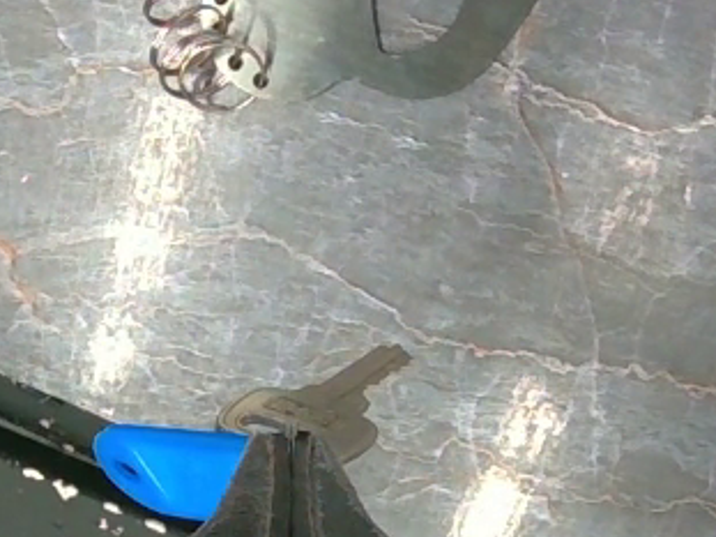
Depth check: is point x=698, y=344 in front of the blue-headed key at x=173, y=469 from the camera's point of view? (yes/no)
No.
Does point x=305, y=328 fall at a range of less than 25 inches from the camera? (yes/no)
Yes.
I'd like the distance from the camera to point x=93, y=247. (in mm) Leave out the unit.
294
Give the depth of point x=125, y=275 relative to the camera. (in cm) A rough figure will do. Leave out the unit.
29
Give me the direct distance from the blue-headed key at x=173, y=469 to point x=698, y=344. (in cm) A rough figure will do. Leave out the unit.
16
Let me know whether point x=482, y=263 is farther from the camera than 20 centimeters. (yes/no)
Yes.
